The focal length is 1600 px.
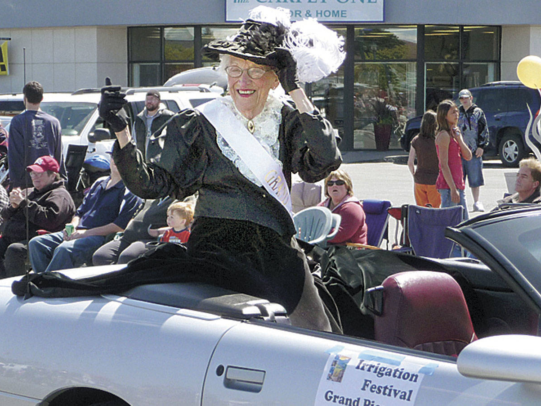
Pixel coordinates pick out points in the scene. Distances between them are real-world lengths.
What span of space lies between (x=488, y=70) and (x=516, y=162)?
9543 mm

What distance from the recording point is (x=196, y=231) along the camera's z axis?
662cm

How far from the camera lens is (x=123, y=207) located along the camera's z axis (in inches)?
543

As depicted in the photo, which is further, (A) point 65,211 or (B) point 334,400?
(A) point 65,211

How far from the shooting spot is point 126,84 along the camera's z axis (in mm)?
45519

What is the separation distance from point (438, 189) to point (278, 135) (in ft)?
34.4

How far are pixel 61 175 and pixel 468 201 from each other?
8901 mm

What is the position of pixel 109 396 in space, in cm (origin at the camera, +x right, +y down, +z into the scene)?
(-56, 68, 562)

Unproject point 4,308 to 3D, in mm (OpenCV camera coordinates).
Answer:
(-1029, 408, 6195)

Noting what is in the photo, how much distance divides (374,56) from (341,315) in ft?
121

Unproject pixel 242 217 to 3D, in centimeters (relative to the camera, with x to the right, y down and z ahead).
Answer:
(-11, 6, 647)

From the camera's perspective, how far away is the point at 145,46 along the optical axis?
1775 inches

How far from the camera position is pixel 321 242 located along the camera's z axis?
501 inches

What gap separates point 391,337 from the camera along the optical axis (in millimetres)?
5780

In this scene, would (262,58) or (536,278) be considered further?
(262,58)

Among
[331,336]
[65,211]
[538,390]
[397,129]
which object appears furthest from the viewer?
[397,129]

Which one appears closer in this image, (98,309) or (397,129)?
(98,309)

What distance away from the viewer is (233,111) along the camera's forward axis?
687cm

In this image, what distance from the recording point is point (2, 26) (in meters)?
44.2

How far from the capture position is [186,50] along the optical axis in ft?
147

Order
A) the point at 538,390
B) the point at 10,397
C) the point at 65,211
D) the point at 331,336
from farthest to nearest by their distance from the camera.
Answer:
the point at 65,211 → the point at 10,397 → the point at 331,336 → the point at 538,390

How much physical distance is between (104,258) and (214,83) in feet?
52.1

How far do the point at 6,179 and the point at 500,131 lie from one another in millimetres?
18645
